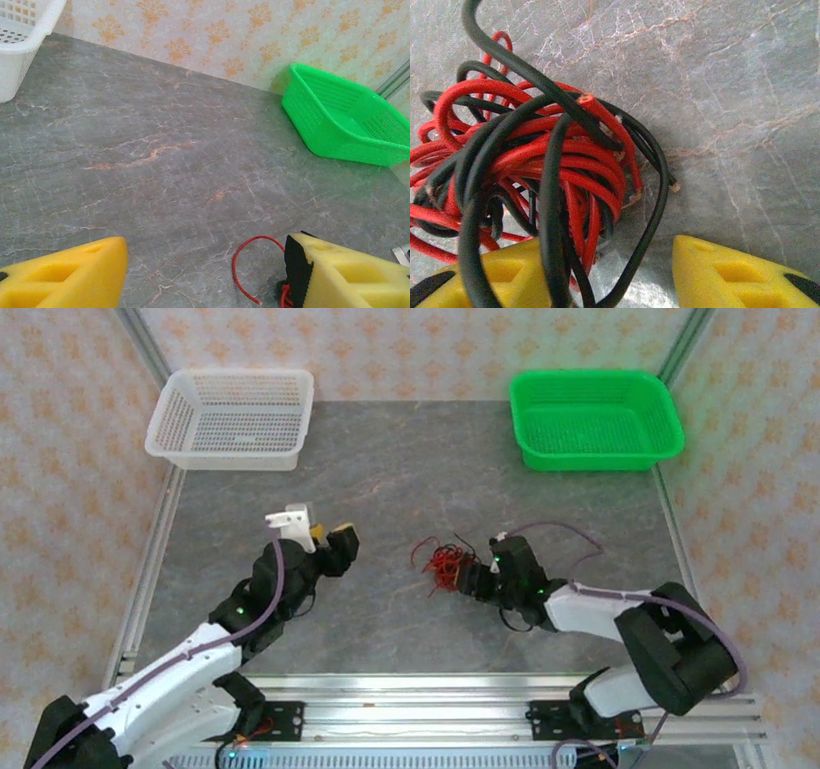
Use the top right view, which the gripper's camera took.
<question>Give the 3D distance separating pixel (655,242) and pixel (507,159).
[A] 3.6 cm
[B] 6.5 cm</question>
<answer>[B]</answer>
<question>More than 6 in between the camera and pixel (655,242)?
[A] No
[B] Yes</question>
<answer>[A]</answer>
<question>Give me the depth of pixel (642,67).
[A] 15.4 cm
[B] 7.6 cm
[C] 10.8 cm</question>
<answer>[C]</answer>
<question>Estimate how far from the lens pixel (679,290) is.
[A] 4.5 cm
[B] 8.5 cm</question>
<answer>[B]</answer>
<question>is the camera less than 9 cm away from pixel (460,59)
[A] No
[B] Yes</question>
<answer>[A]</answer>
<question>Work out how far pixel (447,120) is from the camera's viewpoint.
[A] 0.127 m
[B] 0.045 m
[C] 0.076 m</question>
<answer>[C]</answer>
